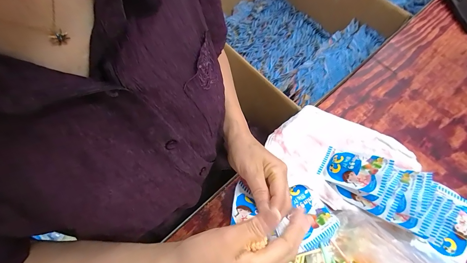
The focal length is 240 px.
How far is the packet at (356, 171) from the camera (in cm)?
39.9
